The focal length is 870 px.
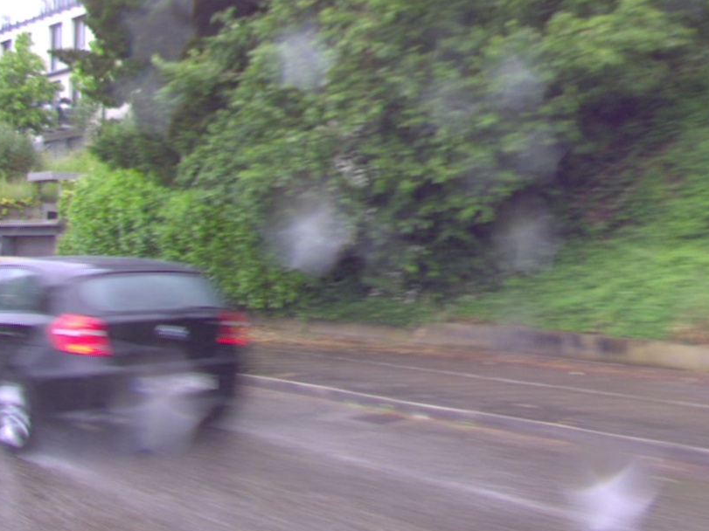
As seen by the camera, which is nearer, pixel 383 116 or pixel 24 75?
pixel 383 116

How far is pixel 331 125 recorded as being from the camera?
1290cm

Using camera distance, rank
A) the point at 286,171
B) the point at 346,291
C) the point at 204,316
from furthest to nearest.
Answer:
the point at 346,291 > the point at 286,171 > the point at 204,316

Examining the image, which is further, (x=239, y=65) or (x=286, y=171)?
(x=239, y=65)

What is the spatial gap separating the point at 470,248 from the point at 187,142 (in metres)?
6.02

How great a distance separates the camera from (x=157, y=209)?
1689 centimetres

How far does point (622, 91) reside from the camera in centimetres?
1160

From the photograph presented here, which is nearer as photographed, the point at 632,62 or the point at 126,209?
the point at 632,62

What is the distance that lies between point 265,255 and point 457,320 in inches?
150

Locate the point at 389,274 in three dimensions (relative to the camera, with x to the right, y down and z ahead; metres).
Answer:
(0.54, 0.13, 13.14)

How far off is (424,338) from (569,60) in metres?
4.31

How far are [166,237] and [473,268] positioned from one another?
640 cm

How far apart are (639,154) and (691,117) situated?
1.13 m

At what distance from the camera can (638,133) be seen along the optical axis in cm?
1607

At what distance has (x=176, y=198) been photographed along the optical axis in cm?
1733

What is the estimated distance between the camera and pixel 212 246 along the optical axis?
15534 mm

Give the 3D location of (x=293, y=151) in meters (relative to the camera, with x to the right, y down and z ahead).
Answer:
(-0.79, -1.49, 12.04)

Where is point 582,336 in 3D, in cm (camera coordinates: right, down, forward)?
(282, 87, 1058)

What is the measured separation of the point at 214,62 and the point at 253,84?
3.02 meters

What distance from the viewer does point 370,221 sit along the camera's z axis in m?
12.2

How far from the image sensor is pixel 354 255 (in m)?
13.2

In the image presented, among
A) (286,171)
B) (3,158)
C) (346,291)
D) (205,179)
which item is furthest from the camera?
(3,158)

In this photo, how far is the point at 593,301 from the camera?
10878mm
